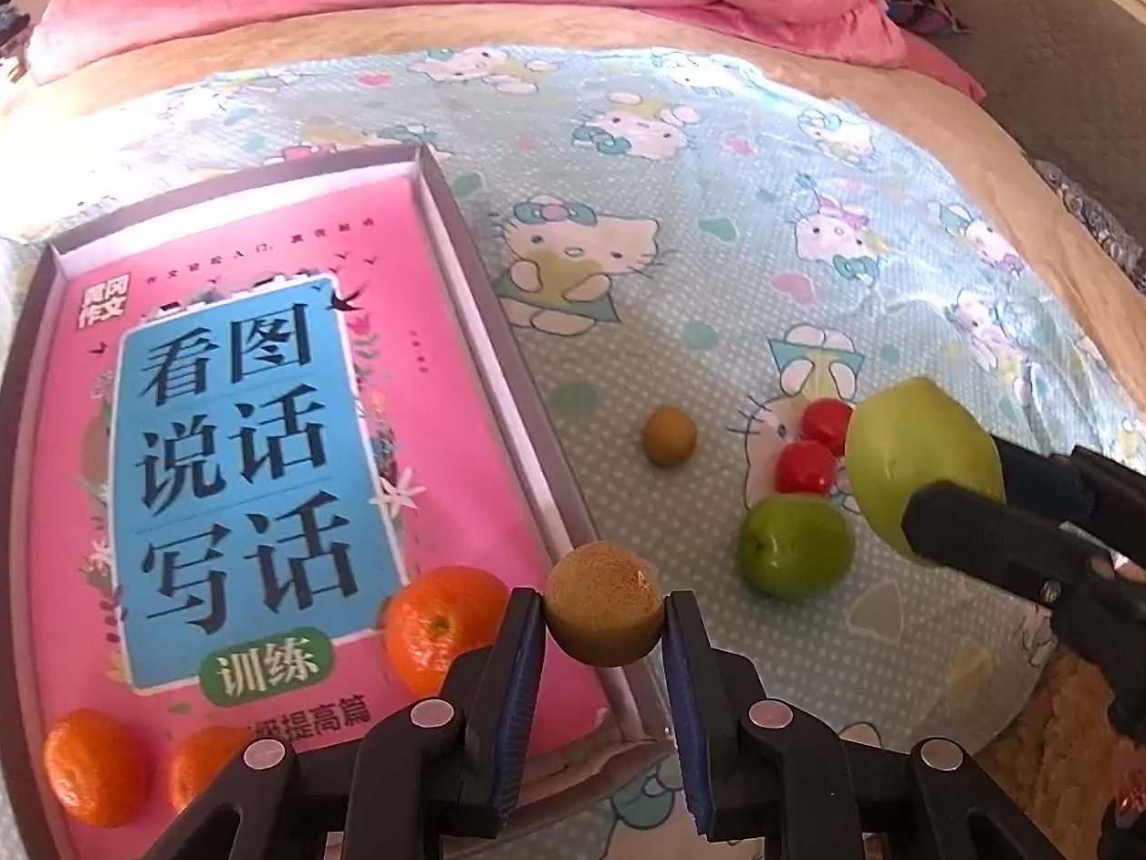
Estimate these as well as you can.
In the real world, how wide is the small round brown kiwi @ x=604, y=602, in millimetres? About 24 mm.
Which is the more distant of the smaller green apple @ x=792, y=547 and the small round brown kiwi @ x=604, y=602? The farther one is the smaller green apple.
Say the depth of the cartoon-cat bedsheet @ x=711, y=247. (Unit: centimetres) Its depth is about 32.3 cm.
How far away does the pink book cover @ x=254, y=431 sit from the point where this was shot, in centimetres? Somewhere near 18.7 cm.
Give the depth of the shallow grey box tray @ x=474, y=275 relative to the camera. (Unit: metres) That's 0.223 m.
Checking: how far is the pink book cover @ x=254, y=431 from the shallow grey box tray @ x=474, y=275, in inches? Best guess: 4.4 in.
